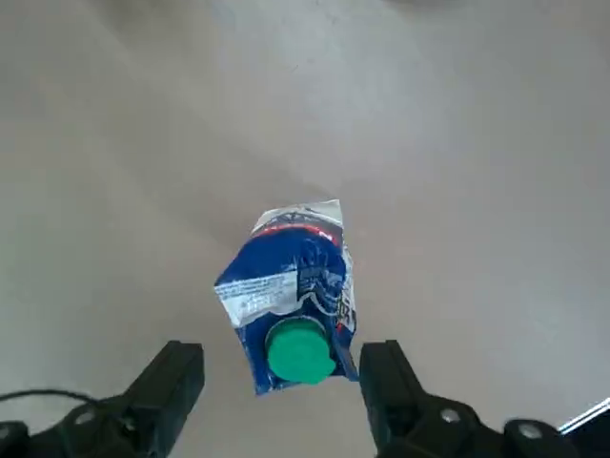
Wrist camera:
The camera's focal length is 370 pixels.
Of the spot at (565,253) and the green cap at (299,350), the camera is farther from the spot at (565,253).
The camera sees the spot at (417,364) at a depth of 0.380 m.
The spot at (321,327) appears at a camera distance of 0.172 m.
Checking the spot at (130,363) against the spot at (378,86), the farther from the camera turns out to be the spot at (130,363).
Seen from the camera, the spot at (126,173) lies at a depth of 0.348 m.
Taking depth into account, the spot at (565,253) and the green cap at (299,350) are 0.318 m apart.
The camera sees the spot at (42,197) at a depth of 0.353 m.
